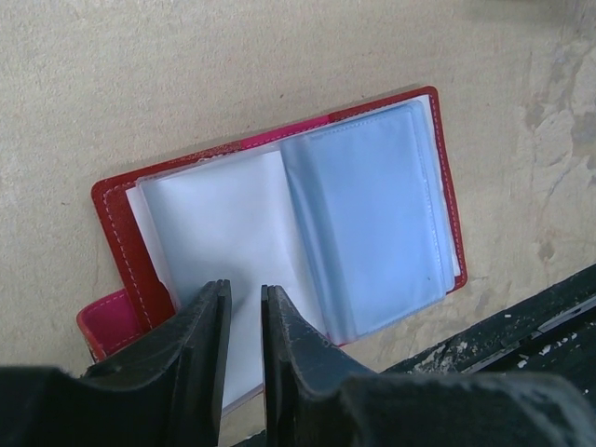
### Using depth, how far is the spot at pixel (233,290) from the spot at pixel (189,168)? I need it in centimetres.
Around 4.9 cm, point to point.

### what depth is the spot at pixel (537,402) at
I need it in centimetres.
It's 3.4 cm away.

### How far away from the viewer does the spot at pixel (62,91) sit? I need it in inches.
5.2 in.

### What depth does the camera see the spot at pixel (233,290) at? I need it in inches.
It's roughly 6.1 in from the lens.

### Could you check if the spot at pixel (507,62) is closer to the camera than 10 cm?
no

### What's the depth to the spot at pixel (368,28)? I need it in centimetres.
It's roughly 18.2 cm from the lens.

